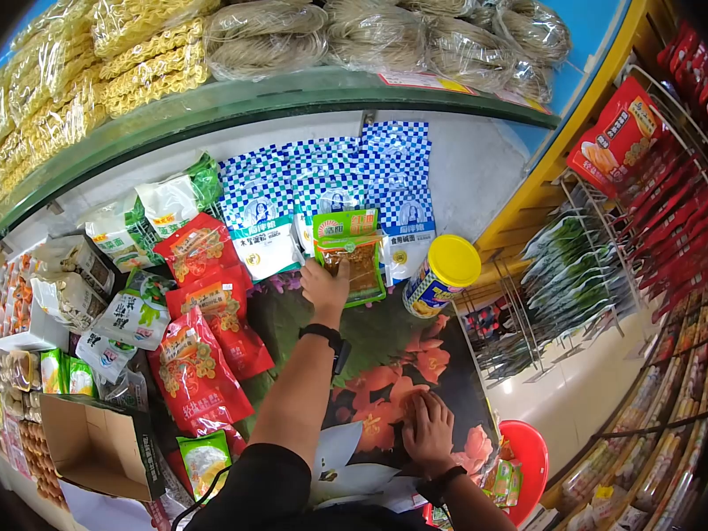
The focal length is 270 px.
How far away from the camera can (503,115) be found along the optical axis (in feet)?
0.782

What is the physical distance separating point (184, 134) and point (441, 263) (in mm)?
410

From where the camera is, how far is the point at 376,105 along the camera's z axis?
7.70 inches

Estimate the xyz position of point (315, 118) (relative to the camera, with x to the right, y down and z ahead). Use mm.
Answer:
(-83, -319, 524)

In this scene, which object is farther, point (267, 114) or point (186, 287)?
point (186, 287)

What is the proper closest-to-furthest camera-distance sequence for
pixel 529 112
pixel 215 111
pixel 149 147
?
1. pixel 149 147
2. pixel 215 111
3. pixel 529 112

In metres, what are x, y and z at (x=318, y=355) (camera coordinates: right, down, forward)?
(-0.056, 0.141, 0.409)

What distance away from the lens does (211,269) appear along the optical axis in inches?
21.19

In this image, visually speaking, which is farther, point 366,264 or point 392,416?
point 366,264

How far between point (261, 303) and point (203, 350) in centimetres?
17.1

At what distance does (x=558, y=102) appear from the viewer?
0.226 metres

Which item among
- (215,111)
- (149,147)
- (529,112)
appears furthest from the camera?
(529,112)

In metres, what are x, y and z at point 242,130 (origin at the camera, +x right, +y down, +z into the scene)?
(-0.237, -0.287, 0.493)

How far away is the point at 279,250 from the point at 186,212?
8.90 inches

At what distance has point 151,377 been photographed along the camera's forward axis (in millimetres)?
433

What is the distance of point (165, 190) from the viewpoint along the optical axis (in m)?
0.450

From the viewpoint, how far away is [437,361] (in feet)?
1.828

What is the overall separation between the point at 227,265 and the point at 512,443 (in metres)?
1.146

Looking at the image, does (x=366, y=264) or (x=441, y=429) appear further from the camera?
(x=366, y=264)

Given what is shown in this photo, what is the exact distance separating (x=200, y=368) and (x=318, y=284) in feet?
0.960

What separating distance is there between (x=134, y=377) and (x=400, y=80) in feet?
2.071

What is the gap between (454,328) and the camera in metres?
0.599

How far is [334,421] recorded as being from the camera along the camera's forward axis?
0.475 meters
